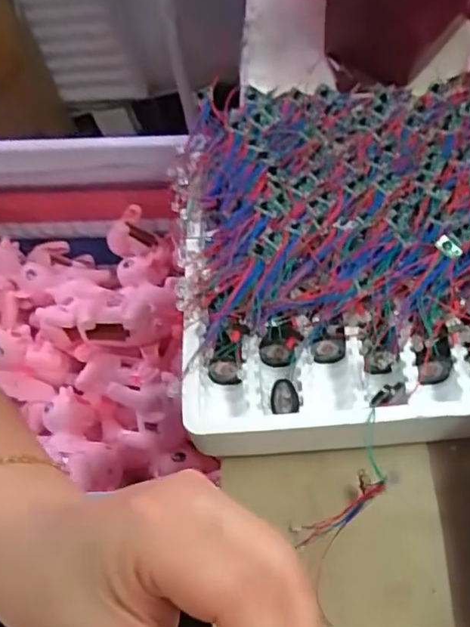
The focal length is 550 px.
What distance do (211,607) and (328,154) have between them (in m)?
0.353

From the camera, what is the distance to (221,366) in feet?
1.201

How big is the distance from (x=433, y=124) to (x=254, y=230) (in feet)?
0.506

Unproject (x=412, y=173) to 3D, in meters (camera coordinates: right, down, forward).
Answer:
(0.127, -0.092, 0.403)

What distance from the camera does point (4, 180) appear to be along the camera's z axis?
114.4 centimetres

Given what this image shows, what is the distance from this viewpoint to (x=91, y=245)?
1.239 metres

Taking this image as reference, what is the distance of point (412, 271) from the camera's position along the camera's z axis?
0.357 meters

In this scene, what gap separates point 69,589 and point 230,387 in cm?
22.3

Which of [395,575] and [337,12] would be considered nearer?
[395,575]

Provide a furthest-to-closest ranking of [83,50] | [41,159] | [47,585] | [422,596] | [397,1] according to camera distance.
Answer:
[83,50] > [41,159] > [397,1] > [422,596] > [47,585]

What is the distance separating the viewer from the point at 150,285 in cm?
97.3

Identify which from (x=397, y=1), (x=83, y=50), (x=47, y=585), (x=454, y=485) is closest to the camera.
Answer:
(x=47, y=585)

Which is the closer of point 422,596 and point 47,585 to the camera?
point 47,585

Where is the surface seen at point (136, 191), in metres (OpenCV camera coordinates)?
(-0.154, -0.189, 1.102)

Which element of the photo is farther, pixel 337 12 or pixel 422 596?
pixel 337 12

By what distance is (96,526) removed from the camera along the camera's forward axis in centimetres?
16.0

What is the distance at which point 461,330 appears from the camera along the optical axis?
0.335 meters

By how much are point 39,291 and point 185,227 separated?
2.443 ft

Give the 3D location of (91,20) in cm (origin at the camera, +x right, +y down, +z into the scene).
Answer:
(-29.1, -62.0, 156.9)

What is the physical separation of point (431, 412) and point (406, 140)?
210 millimetres

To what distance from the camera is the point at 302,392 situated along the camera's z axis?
1.101ft

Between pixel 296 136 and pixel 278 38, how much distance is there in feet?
0.791

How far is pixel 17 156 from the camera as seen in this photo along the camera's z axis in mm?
1109
